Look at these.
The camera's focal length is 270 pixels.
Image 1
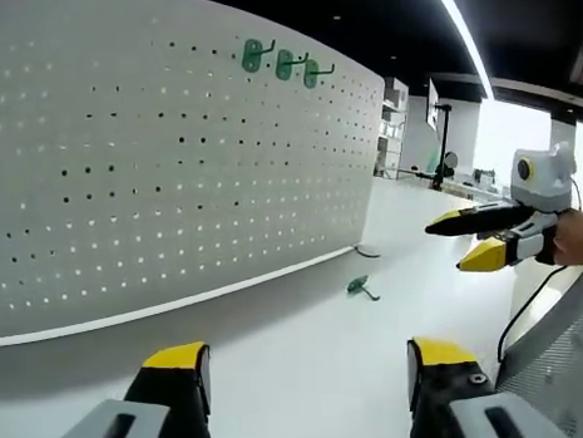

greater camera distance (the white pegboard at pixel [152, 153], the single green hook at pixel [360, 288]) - the single green hook
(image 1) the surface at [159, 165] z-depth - 9.9 in
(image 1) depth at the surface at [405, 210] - 39.6 in
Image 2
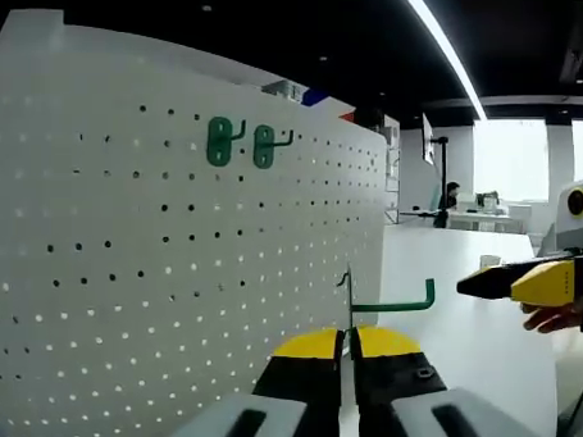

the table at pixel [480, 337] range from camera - 15.2 in
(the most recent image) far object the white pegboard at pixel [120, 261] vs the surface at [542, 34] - the surface at [542, 34]
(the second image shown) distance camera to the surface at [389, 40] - 101.6 in
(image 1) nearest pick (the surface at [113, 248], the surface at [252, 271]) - the surface at [113, 248]
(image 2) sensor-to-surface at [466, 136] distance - 175.4 in
